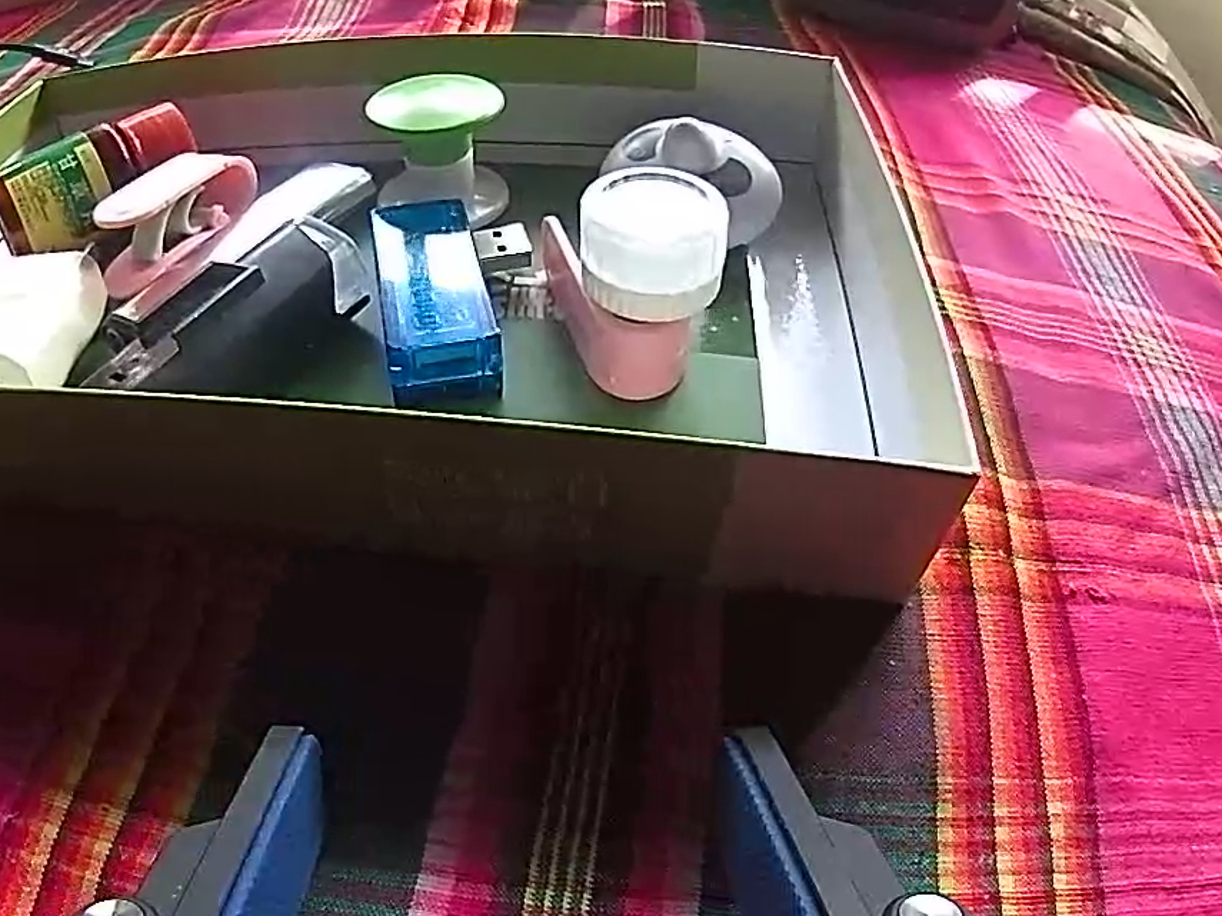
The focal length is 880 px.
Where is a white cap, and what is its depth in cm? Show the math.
Position in the image: (655, 229)
Endpoints: (579, 243), (726, 243)
Size in the image = 726 − 579 = 147 px
True size ≈ 2.7 cm
Depth = focal length × true size / size in the image = 880 × 2.7 / 147 = 16.2 cm
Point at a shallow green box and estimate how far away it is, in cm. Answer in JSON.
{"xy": [845, 480], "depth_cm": 11.9}
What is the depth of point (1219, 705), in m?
0.125
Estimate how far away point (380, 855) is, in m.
0.119
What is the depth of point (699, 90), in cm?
21.2
